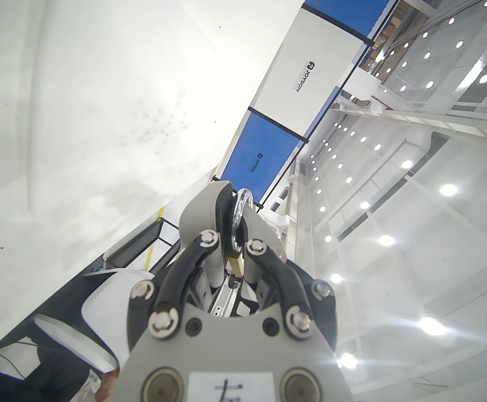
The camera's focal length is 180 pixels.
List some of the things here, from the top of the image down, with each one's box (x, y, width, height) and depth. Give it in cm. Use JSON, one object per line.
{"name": "white partition panel", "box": [254, 9, 108, 127], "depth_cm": 246.4}
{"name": "blue partition panel", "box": [220, 113, 80, 89], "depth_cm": 336.0}

